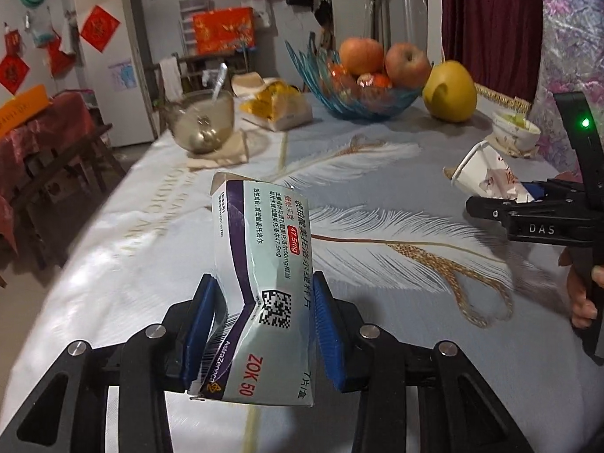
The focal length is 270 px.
How far back from the lens is the dented white-and-purple cardboard medicine box?
~91 millimetres.
In this image, is the dented white-and-purple cardboard medicine box narrower than 20 millimetres? True or false?
False.
Say the depth of the white cloth seen at (169, 64).
~1720 millimetres.
